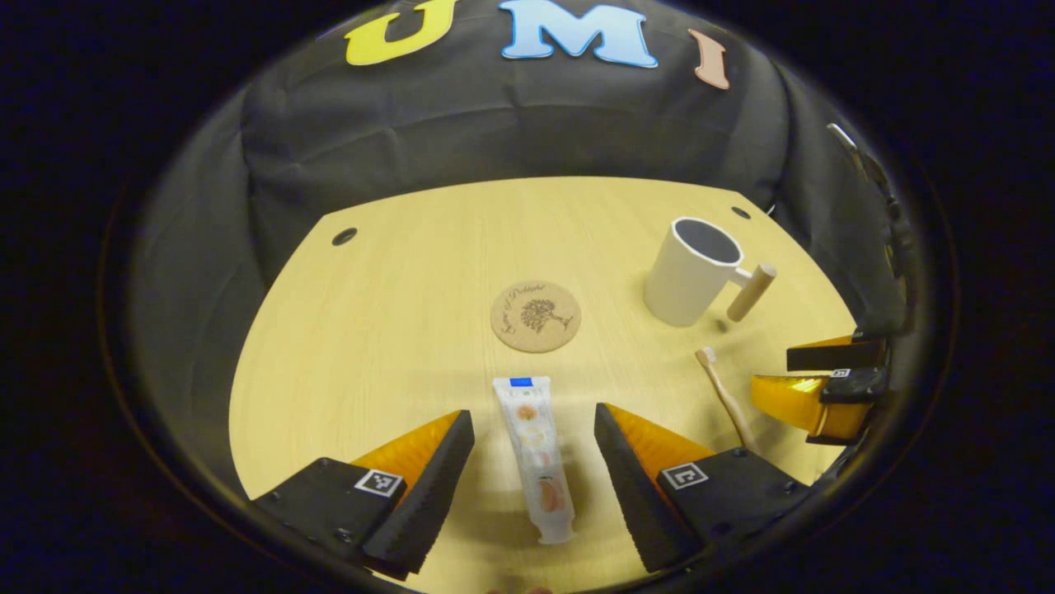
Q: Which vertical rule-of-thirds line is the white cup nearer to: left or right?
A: right
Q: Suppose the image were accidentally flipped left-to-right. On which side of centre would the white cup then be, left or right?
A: left
